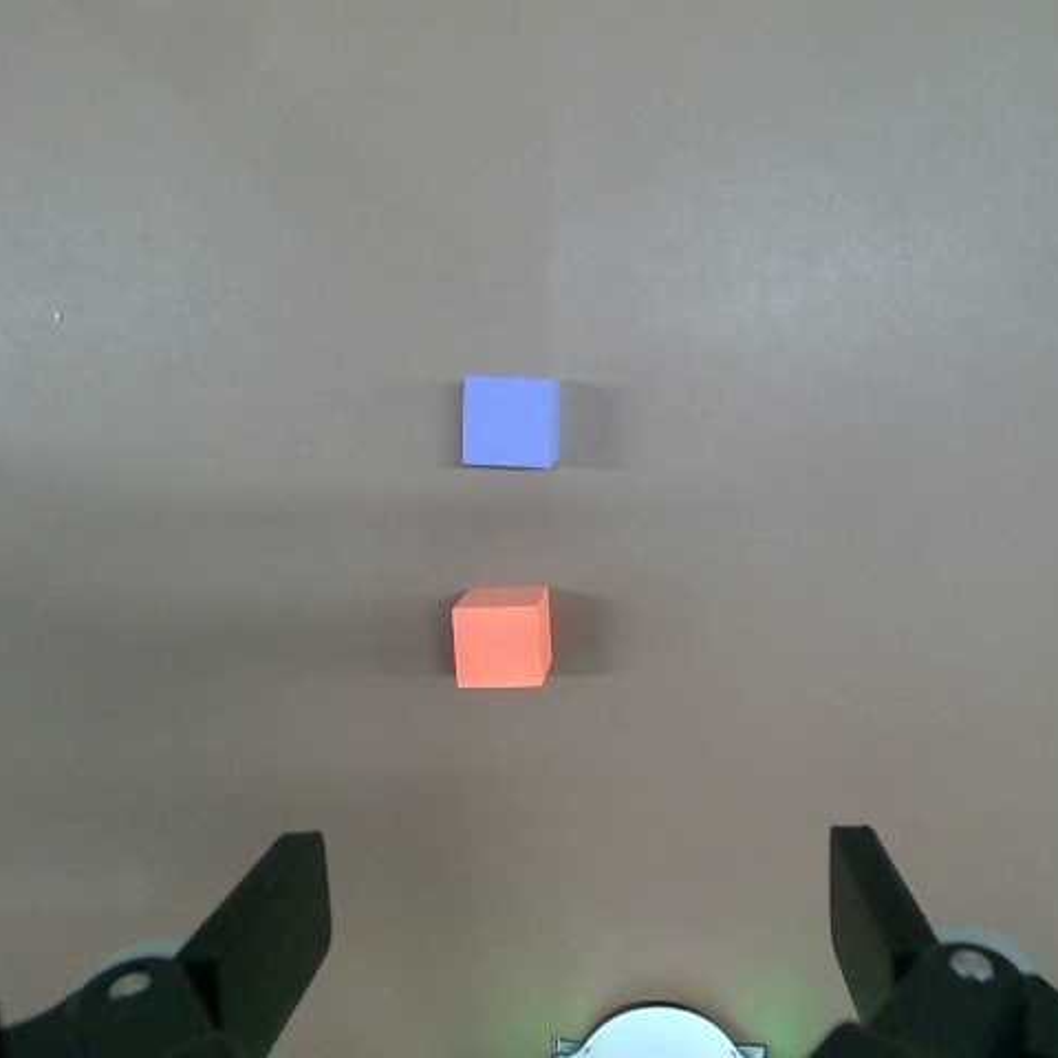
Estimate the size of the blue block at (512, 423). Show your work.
True size ≈ 6.5 cm
Opposite edges: (463, 423), (558, 423)
Size in the image = 558 - 463 = 95 px
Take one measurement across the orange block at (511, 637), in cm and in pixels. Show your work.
True size ≈ 6.8 cm
Opposite edges: (455, 637), (549, 637)
Size in the image = 549 - 455 = 94 px
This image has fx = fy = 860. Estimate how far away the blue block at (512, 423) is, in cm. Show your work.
Depth = focal length × true size / size in the image = 860 × 6.5 / 95 = 58.8 cm
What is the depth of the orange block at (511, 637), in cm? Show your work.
Depth = focal length × true size / size in the image = 860 × 6.8 / 94 = 62.2 cm
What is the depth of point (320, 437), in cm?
64.8
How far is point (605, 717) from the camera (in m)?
0.686
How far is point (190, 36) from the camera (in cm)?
59.6
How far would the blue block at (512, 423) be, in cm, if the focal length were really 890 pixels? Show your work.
Depth = focal length × true size / size in the image = 890 × 6.5 / 95 = 60.9 cm
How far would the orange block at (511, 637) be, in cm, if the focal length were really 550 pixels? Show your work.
Depth = focal length × true size / size in the image = 550 × 6.8 / 94 = 39.8 cm
